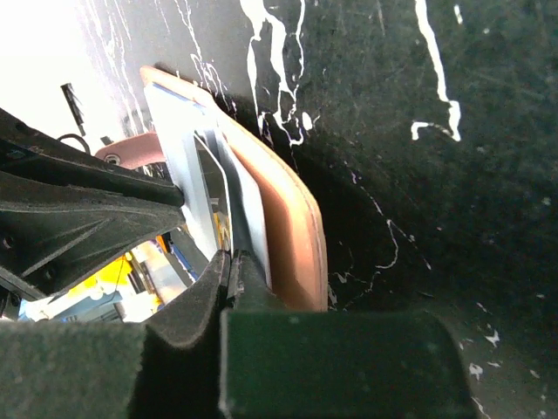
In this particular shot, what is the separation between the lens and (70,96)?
62.9cm

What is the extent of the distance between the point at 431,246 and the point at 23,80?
694 millimetres

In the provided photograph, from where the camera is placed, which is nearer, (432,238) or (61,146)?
(432,238)

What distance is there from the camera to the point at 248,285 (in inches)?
3.98

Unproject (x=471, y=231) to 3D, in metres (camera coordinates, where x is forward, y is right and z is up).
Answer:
(0.075, 0.037, -0.004)

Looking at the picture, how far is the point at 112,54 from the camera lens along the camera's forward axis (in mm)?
253

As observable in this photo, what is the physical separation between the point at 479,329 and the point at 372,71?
59 millimetres

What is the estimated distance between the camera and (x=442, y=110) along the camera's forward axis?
6.9 cm

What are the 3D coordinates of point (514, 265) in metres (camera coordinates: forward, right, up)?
(0.070, 0.042, -0.010)

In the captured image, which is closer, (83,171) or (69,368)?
(69,368)

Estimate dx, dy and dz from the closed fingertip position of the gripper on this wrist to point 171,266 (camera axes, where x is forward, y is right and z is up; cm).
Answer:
(31.2, -11.5, -5.2)

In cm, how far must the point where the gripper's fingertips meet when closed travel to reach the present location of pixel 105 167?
8.3

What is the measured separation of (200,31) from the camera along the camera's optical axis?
0.431 ft

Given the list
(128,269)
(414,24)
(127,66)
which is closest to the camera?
(414,24)

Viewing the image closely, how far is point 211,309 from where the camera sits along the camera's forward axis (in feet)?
0.276

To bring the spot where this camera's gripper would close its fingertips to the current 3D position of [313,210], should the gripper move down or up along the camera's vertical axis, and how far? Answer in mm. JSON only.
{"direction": "up", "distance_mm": 19}

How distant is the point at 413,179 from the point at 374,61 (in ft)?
0.083

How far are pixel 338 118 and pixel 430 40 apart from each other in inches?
1.17

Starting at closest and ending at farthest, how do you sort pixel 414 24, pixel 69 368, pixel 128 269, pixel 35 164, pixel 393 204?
pixel 69 368 < pixel 414 24 < pixel 393 204 < pixel 35 164 < pixel 128 269

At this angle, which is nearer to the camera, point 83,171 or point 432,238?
point 432,238

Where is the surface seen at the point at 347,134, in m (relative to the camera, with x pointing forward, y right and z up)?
(0.092, 0.016, 0.018)

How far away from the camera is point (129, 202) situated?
0.173 meters

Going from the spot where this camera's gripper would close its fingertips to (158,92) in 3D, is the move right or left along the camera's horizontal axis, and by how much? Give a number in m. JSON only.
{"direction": "left", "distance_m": 0.039}

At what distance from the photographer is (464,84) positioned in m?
0.064

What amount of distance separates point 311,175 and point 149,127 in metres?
0.174

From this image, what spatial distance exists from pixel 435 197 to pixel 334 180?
3.1cm

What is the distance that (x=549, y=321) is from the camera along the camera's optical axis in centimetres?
6.9
